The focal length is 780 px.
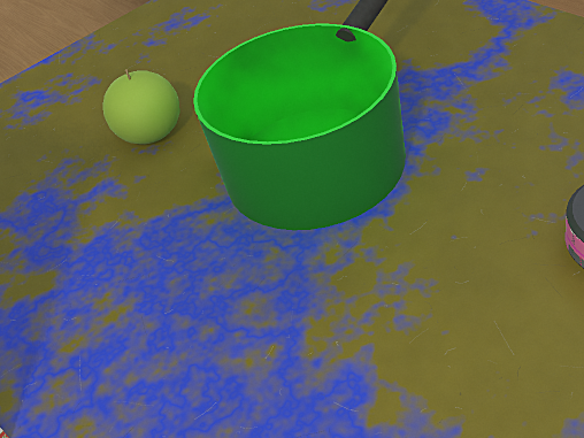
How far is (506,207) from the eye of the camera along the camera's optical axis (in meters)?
0.62

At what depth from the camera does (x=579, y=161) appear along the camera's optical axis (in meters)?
0.64

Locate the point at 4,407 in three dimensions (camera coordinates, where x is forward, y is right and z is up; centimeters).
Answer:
(58.2, -20.8, -13.7)

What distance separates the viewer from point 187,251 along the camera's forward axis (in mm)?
660

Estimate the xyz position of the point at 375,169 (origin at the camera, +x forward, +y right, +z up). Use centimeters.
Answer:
(62.9, 6.8, 4.0)

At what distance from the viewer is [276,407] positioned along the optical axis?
531mm

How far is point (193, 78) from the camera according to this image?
85.5 centimetres

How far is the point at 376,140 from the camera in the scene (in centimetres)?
61.2

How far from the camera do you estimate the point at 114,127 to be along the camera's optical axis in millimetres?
752

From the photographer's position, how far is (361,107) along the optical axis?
2.423ft

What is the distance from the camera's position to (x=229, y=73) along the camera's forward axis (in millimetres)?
700

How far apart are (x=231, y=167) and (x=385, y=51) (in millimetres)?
163

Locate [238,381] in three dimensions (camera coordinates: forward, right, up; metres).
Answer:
(0.554, -0.037, -0.114)

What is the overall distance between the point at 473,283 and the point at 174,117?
34.4 cm
